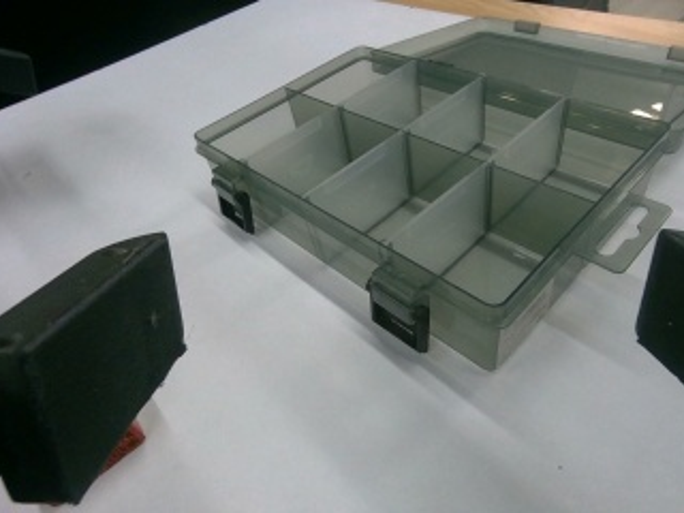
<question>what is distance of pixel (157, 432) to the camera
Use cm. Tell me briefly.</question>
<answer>Approximately 18.2 centimetres.</answer>
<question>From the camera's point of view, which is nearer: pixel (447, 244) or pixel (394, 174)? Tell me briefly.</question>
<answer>Closer: pixel (447, 244)</answer>
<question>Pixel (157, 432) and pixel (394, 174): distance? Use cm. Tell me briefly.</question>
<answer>Somewhere around 15.2 centimetres.</answer>
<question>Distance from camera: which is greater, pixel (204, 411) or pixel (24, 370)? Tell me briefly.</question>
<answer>Pixel (204, 411) is deeper.</answer>
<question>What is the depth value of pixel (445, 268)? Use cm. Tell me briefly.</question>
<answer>Around 20.5 centimetres.</answer>
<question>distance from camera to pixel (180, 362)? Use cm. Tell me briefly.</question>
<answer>That's 20.3 centimetres.</answer>
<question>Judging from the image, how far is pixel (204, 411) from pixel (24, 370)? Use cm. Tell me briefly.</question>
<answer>Approximately 14.0 centimetres.</answer>
